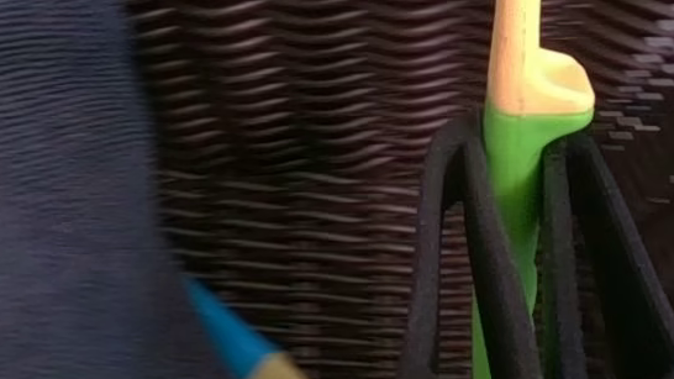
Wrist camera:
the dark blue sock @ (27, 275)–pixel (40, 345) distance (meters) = 0.013
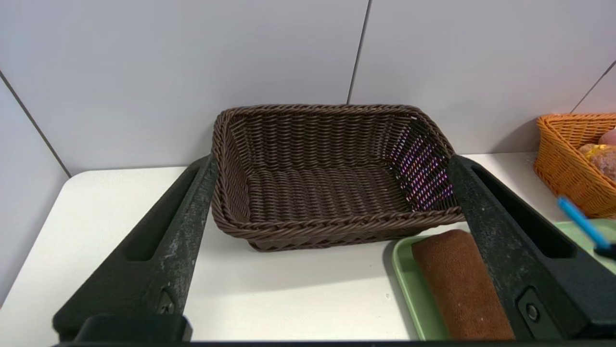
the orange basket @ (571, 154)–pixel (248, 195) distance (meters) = 0.483
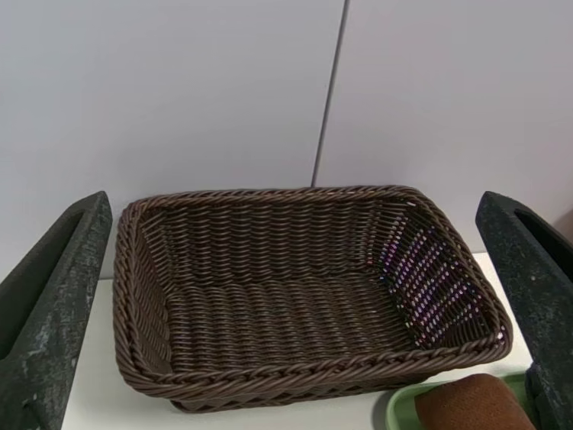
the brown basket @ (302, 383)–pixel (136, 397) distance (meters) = 0.161
